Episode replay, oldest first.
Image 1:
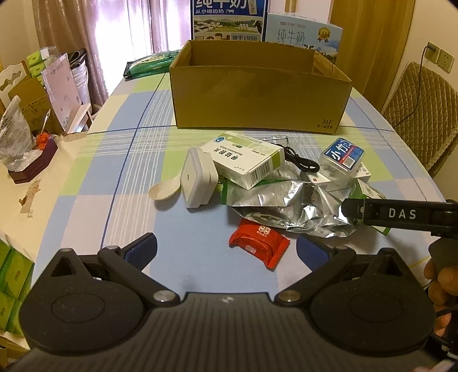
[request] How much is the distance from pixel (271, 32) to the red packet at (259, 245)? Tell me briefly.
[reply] Pixel (271, 32) and the red packet at (259, 245) are 61.7 centimetres apart.
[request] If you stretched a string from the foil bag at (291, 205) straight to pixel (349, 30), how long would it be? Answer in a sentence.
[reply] The distance of the foil bag at (291, 205) from pixel (349, 30) is about 86.4 centimetres.
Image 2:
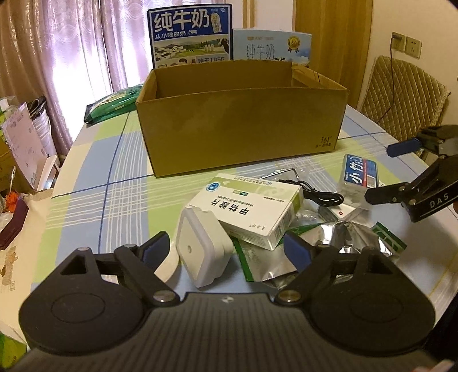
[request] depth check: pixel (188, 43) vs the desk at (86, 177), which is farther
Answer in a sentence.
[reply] Between pixel (188, 43) and the desk at (86, 177), the greater distance from the camera belongs to pixel (188, 43).
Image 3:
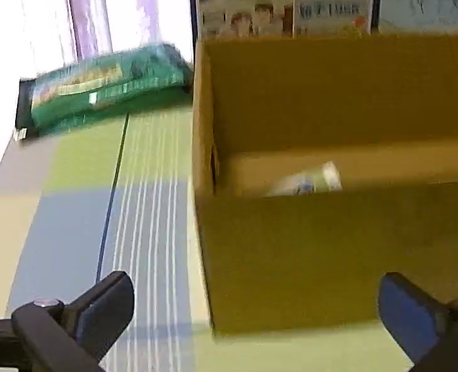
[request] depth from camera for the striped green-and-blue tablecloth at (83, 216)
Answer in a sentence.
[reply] The striped green-and-blue tablecloth at (83, 216) lies at roughly 41.6 centimetres from the camera.
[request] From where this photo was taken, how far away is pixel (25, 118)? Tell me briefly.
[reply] From the lens, pixel (25, 118) is about 50.3 centimetres away.
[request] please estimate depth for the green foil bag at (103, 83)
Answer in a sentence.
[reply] The green foil bag at (103, 83) sits 52.2 centimetres from the camera.
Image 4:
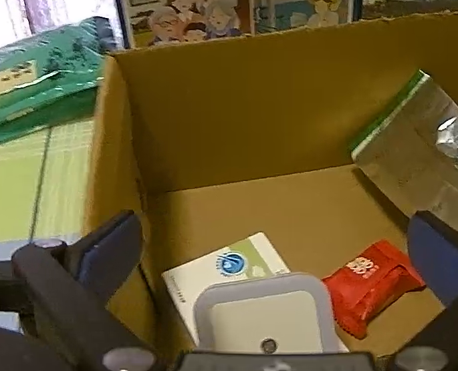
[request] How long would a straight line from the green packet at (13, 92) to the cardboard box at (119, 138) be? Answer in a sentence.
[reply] The segment joining the green packet at (13, 92) and the cardboard box at (119, 138) has a length of 20.9 centimetres.
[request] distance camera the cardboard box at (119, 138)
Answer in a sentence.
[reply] The distance between the lens and the cardboard box at (119, 138) is 27.0 centimetres.
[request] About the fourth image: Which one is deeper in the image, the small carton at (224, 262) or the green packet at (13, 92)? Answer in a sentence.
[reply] Of the green packet at (13, 92) and the small carton at (224, 262), the more remote from the camera is the green packet.
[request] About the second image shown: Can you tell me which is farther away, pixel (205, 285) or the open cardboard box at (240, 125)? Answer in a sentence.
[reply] Out of pixel (205, 285) and the open cardboard box at (240, 125), the one further from the camera is the open cardboard box at (240, 125).
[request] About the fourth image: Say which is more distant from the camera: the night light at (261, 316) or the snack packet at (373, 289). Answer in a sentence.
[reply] Between the snack packet at (373, 289) and the night light at (261, 316), the one that lies farther from the camera is the snack packet.
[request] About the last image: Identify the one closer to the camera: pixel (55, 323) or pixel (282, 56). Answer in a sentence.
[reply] Looking at pixel (55, 323) and pixel (282, 56), the camera sits closer to pixel (55, 323).
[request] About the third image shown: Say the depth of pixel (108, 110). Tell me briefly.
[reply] Pixel (108, 110) lies at roughly 53.8 centimetres from the camera.
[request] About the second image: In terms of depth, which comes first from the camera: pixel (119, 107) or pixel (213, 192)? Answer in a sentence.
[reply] Of pixel (119, 107) and pixel (213, 192), the camera is closer to pixel (213, 192).
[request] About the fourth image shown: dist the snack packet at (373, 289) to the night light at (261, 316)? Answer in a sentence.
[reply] The estimated distance from the night light at (261, 316) to the snack packet at (373, 289) is 9.8 centimetres.
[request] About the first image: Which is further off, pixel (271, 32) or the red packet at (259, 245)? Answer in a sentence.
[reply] For pixel (271, 32) versus the red packet at (259, 245), the deeper object is pixel (271, 32).
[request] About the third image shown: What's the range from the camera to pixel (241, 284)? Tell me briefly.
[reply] Measured from the camera, pixel (241, 284) is 27.4 centimetres away.
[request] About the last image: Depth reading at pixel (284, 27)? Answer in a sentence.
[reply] From where the picture was taken, pixel (284, 27) is about 44.3 centimetres away.
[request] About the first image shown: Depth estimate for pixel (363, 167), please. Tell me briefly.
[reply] Pixel (363, 167) lies at roughly 31.4 centimetres from the camera.
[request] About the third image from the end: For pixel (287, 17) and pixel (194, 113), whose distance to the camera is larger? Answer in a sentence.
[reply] Looking at pixel (287, 17) and pixel (194, 113), the one further back is pixel (287, 17).
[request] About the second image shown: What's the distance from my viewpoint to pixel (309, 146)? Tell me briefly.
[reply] The z-distance from the camera to pixel (309, 146) is 35.6 centimetres.
